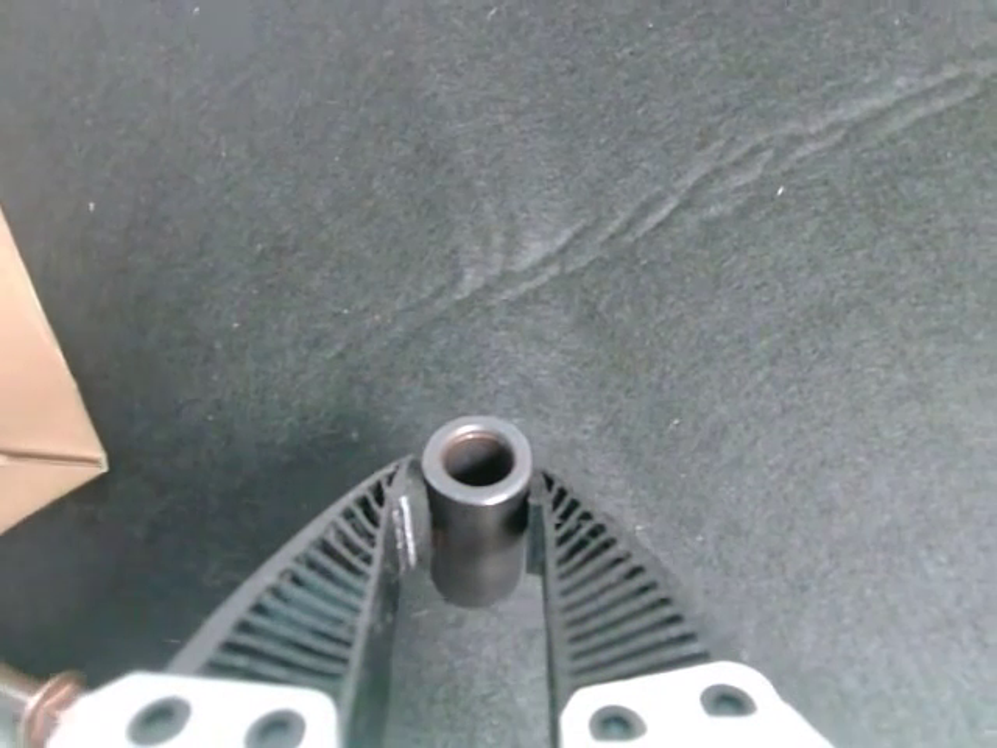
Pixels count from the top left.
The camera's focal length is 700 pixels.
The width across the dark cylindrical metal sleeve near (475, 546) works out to 2 cm.
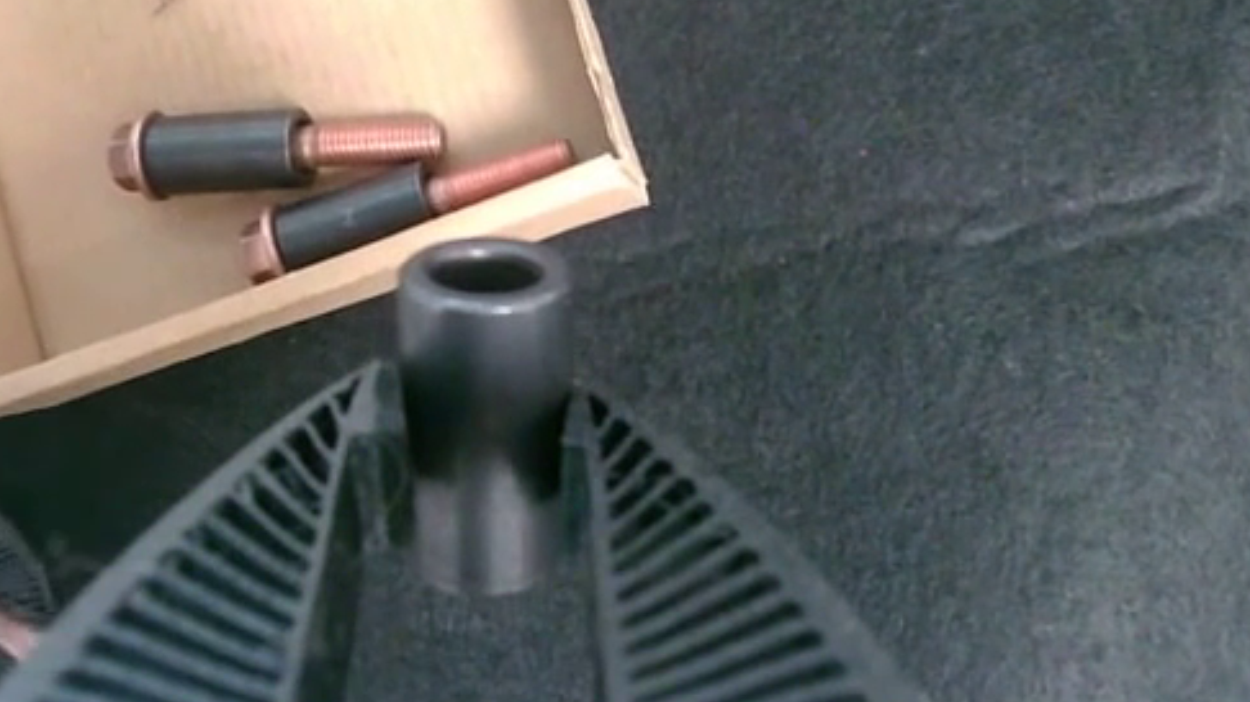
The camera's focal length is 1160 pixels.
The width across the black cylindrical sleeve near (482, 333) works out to 2 cm.
